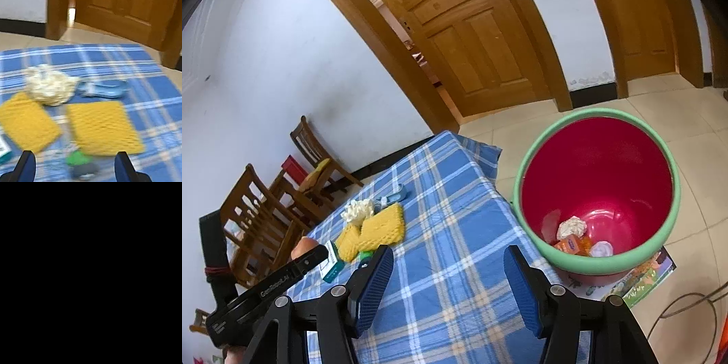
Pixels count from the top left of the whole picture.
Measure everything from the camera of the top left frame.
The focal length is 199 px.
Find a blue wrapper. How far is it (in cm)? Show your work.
Pixel: (104, 88)
Edge pixels: (76, 89), (127, 89)
Size in the image = 127 − 76 = 51 px
Actual size ≈ 7.1 cm
Depth = focal length × actual size ÷ size in the image = 199 × 7.1 ÷ 51 = 27.7 cm
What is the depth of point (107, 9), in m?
1.446
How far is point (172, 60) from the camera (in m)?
1.287
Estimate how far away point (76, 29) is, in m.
1.552
